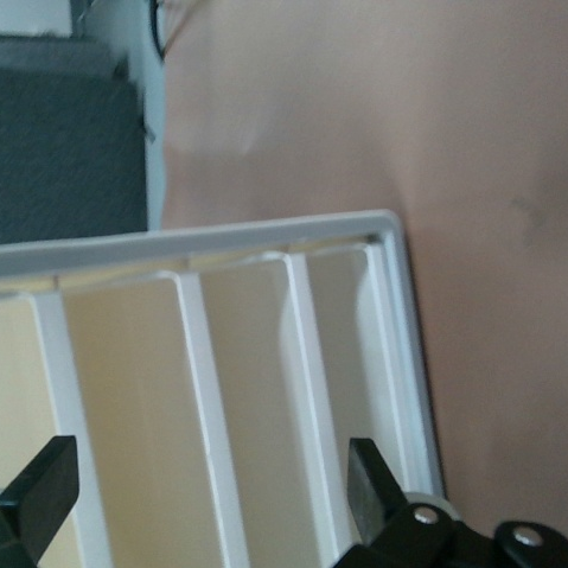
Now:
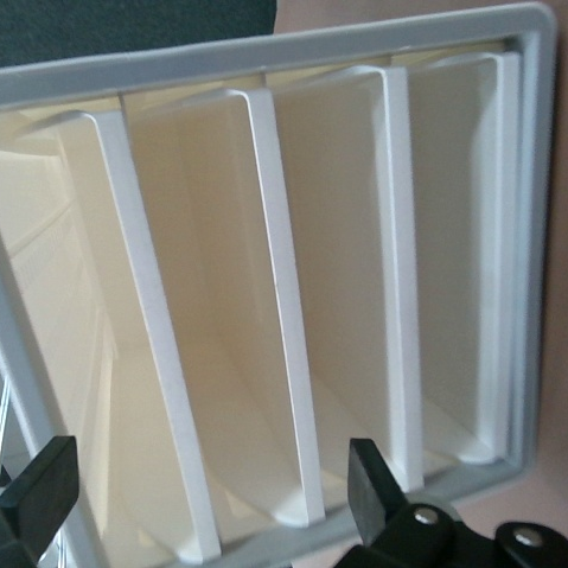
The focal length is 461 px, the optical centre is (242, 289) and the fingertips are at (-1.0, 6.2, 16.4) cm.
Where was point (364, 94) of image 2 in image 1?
[268, 274]
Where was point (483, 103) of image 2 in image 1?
[359, 281]
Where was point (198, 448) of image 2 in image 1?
out of view
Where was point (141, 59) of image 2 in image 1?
[83, 246]
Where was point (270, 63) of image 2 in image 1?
[197, 250]
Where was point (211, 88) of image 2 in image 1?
[141, 269]
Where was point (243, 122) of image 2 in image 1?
[169, 298]
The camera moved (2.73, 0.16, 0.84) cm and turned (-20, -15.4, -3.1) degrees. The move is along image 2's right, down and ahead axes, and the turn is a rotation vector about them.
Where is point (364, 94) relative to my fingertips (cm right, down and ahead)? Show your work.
In image 1: (268, 274)
Lens distortion: small
With the camera's turn undone = (268, 274) rotated by (20, 15.4, 3.1) degrees = (412, 103)
Shift in x = 412 - 364 = 48 px
Pixels from centre = 412 - 242 = 170 px
Depth = (focal length * move right - pixels from centre * move ahead) / shift = (461 * 2.73 - 170 * 0.84) / 48 = (1258.53 - 142.8) / 48 = 1115.73 / 48 = 23.2 cm
Right of the camera = (x - centre x) * depth / focal length = (364 - 242) * 23.2 / 461 = 6.1 cm
Down from the camera = (y - centre y) * depth / focal length = (94 - 289) * 23.2 / 461 = -9.8 cm
From the fingertips = (right, down, depth) - fingertips = (6.1, -9.8, 23.2) - (-1.0, 6.2, 16.4) = (7.1, -16.0, 6.8) cm
Between the fingers? no
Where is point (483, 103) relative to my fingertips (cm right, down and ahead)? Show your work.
In image 1: (359, 281)
Lens distortion: small
With the camera's turn undone = (359, 281) rotated by (20, 15.4, 3.1) degrees = (526, 111)
Shift in x = 526 - 483 = 43 px
Pixels from centre = 526 - 242 = 284 px
Depth = (focal length * move right - pixels from centre * move ahead) / shift = (461 * 2.73 - 284 * 0.84) / 43 = (1258.53 - 238.56) / 43 = 1019.97 / 43 = 23.7 cm
Right of the camera: about 12.5 cm
Down from the camera: about -9.7 cm
From the fingertips = (right, down, depth) - fingertips = (12.5, -9.7, 23.7) - (-1.0, 6.2, 16.4) = (13.5, -15.9, 7.3) cm
Between the fingers? no
